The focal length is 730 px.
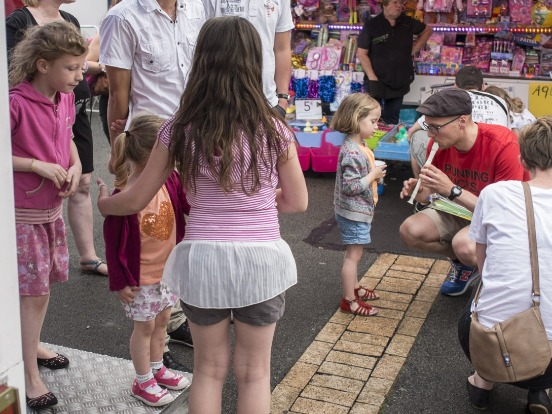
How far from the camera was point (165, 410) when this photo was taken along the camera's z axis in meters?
2.88

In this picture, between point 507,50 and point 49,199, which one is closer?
point 49,199

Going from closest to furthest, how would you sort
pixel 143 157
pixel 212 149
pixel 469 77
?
pixel 212 149, pixel 143 157, pixel 469 77

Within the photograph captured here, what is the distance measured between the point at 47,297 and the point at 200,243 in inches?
31.8

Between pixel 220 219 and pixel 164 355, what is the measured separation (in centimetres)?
125

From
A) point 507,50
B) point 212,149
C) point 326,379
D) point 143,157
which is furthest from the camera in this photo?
point 507,50

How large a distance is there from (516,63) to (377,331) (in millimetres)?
4698

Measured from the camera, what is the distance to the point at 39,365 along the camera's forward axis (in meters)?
3.27

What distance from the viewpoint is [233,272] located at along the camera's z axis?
229 centimetres

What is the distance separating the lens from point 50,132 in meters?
2.75

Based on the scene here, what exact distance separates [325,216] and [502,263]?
3254 millimetres

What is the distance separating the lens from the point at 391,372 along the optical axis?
3384 millimetres

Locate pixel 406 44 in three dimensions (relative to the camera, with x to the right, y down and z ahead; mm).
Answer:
(1306, -1621, 7316)

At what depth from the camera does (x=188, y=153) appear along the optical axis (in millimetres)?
2254

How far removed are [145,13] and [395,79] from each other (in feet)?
14.1

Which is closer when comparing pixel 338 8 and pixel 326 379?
pixel 326 379

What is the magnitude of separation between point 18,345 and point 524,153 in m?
2.03

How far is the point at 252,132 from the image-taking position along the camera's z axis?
226 cm

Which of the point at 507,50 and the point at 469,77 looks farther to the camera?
the point at 507,50

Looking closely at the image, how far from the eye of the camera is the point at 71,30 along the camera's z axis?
269 centimetres

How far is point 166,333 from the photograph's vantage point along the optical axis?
338cm

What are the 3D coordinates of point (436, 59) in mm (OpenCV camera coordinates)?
(1690, -1563, 7738)

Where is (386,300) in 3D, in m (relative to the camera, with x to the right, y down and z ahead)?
(0.64, 0.54, 4.21)
